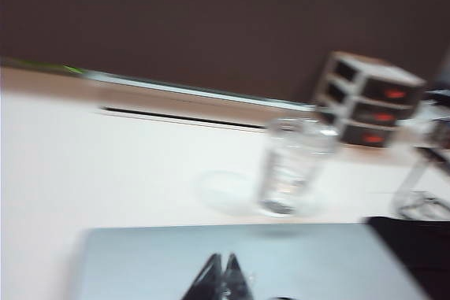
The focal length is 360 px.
### What's the forward offset of the cup seen at (x=293, y=165) from the fingertips along the tool axis (cm)?
27.2 centimetres.

### Would you need to slide right to line up with the cup seen at (x=293, y=165)? Write 1 for yes and 0 for no.
1

